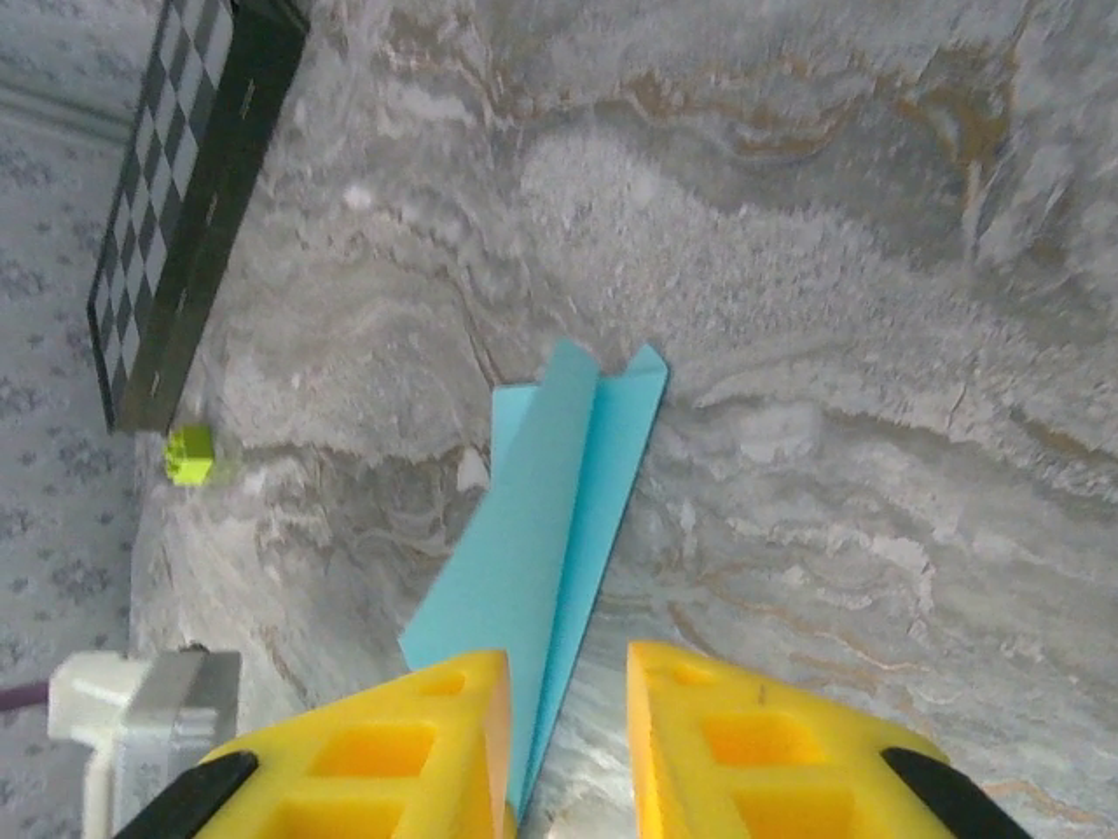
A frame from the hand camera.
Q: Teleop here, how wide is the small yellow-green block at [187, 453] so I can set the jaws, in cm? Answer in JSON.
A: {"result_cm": 3.3}
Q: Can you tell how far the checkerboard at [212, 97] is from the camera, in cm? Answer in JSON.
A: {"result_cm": 42.9}
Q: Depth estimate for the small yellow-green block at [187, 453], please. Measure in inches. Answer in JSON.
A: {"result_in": 19.1}
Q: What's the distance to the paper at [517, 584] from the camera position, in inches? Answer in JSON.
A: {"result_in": 8.4}
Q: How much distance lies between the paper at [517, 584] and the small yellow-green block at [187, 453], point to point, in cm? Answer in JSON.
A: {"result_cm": 37.2}
